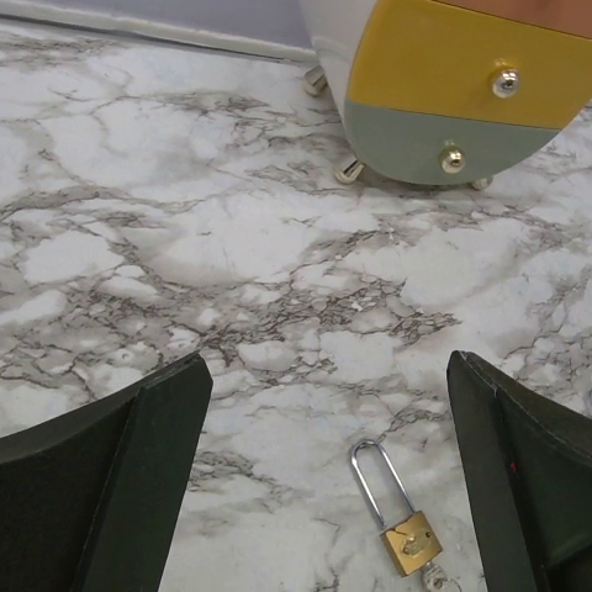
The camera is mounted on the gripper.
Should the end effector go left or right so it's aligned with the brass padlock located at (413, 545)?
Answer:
Right
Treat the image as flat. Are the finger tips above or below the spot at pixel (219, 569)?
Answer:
Above
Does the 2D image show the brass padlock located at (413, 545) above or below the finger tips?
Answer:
Below
